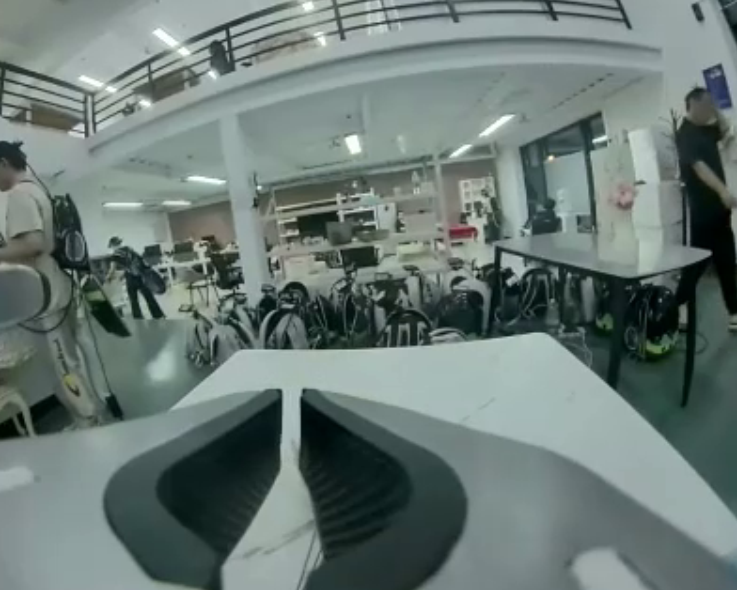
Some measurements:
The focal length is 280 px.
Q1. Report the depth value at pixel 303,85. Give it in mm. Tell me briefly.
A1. From the lens, pixel 303,85 is about 2303 mm away.

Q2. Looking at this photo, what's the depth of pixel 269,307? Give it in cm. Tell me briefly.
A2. The depth of pixel 269,307 is 237.4 cm.

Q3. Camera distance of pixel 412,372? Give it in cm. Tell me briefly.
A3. From the lens, pixel 412,372 is about 51.9 cm away.

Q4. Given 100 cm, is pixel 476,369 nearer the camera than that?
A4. yes

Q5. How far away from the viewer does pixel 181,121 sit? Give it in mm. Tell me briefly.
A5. Measured from the camera, pixel 181,121 is 2375 mm away.

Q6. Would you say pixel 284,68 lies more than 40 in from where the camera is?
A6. yes

